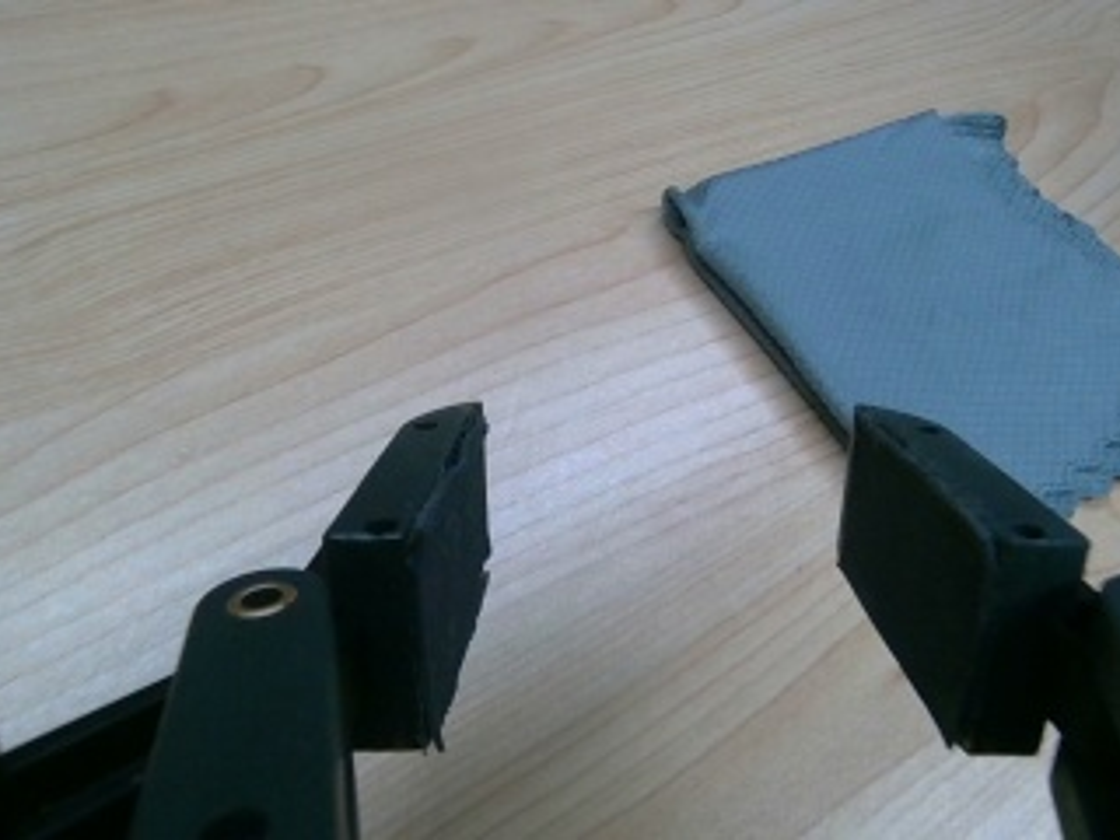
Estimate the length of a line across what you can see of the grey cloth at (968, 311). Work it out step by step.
True size ≈ 12.1 cm
Endpoints: (827, 147), (1112, 479)
Size in pixels = √((1112 - 827)² + (479 - 147)²) = 438 px
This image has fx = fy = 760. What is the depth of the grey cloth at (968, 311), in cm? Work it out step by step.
Distance = focal length × true size / size in pixels = 760 × 12.1 / 438 = 21.0 cm
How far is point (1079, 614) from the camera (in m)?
0.069
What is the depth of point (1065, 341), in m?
0.205
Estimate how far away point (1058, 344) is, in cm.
20.4
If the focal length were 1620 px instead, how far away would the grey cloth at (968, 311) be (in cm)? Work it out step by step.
Distance = focal length × true size / size in pixels = 1620 × 12.1 / 438 = 44.8 cm
